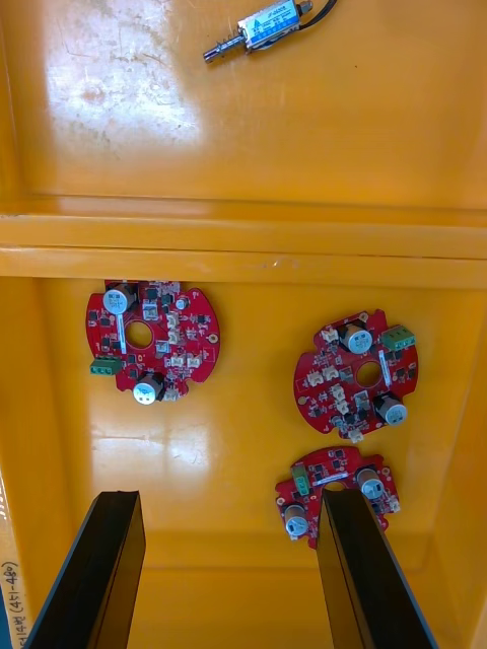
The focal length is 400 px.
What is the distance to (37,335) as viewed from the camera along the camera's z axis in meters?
0.26

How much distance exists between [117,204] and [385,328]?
187 millimetres

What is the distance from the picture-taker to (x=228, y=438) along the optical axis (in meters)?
0.30

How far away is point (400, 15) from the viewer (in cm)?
21.3

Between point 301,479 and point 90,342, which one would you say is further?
point 301,479

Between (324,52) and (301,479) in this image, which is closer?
(324,52)

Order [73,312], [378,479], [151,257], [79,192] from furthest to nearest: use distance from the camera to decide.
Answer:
[378,479] > [73,312] > [79,192] > [151,257]

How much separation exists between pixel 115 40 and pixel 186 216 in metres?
0.11

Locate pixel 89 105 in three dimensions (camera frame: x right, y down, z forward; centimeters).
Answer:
(-8.2, -11.9, 22.6)

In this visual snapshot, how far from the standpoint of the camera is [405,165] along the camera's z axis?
0.781ft

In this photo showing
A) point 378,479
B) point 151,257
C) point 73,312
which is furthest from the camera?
point 378,479

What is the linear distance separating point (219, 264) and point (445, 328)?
0.578 ft

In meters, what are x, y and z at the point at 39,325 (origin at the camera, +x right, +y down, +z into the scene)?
(-0.128, 0.007, 0.260)

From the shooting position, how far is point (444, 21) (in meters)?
0.21

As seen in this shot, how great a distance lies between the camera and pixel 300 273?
19.3cm

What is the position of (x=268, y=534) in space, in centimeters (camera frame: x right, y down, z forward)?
(2.9, 18.4, 33.0)

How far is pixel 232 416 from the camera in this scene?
29.2 cm

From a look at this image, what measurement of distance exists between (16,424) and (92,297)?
90mm

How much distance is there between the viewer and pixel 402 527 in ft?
1.09

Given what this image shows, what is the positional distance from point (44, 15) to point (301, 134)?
15.3cm

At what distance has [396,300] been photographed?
265mm

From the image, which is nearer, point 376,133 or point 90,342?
point 376,133

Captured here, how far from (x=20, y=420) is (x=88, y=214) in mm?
141
